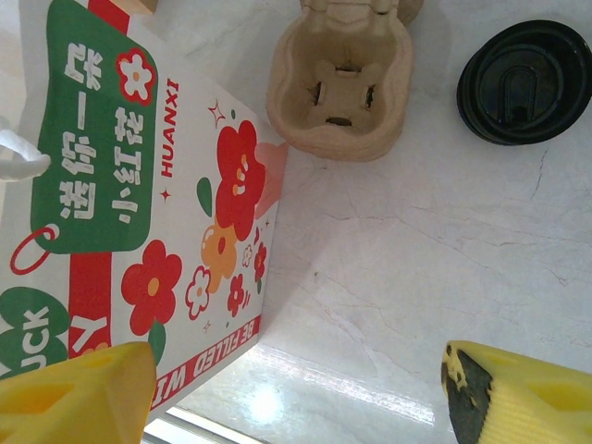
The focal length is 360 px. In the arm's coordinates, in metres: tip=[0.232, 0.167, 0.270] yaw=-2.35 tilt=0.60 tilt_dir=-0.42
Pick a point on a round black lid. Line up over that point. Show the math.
Round black lid: pixel (524, 81)
Spot straight below the gripper: (362, 286)
Gap right in the image ≈ 0.137 m
Gap up in the image ≈ 0.166 m
Image right, in the arm's axes = (cos(yaw), sin(yaw)) = (cos(-2.35), sin(-2.35)) = (-0.703, -0.711)
Image up, in the arm's axes = (-sin(yaw), cos(yaw)) = (0.711, -0.703)
Move = gap right × image right + gap up × image up = 0.137 × (-0.703, -0.711) + 0.166 × (0.711, -0.703) = (0.022, -0.214) m
New position = tip + move = (0.232, 0.167) + (0.022, -0.214) = (0.254, -0.047) m
Length of the move = √(0.022² + (-0.214)²) = 0.215 m
Lined up before the move (within 0.02 m)? 0.215 ≥ 0.02, so no
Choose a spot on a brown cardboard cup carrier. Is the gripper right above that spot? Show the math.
Brown cardboard cup carrier: pixel (340, 79)
Spot straight below the gripper: (362, 286)
Gap right in the image ≈ -0.009 m
Gap up in the image ≈ 0.180 m
Image right, in the arm's axes = (cos(yaw), sin(yaw)) = (cos(-2.35), sin(-2.35)) = (-0.703, -0.711)
Image up, in the arm's axes = (-sin(yaw), cos(yaw)) = (0.711, -0.703)
Move = gap right × image right + gap up × image up = -0.009 × (-0.703, -0.711) + 0.180 × (0.711, -0.703) = (0.134, -0.120) m
New position = tip + move = (0.232, 0.167) + (0.134, -0.120) = (0.366, 0.047) m
Length of the move = √(0.134² + (-0.120)²) = 0.180 m
Lined up (within 0.02 m)? 0.180 ≥ 0.02, so no
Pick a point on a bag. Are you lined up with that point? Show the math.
Bag: pixel (139, 213)
Spot straight below the gripper: (362, 286)
Gap right in the image ≈ -0.090 m
Gap up in the image ≈ 0.048 m
Image right, in the arm's axes = (cos(yaw), sin(yaw)) = (cos(-2.35), sin(-2.35)) = (-0.703, -0.711)
Image up, in the arm's axes = (-sin(yaw), cos(yaw)) = (0.711, -0.703)
Move = gap right × image right + gap up × image up = -0.090 × (-0.703, -0.711) + 0.048 × (0.711, -0.703) = (0.097, 0.030) m
New position = tip + move = (0.232, 0.167) + (0.097, 0.030) = (0.329, 0.197) m
Length of the move = √(0.097² + 0.030²) = 0.102 m
Lined up (within 0.02 m)? 0.102 ≥ 0.02, so no
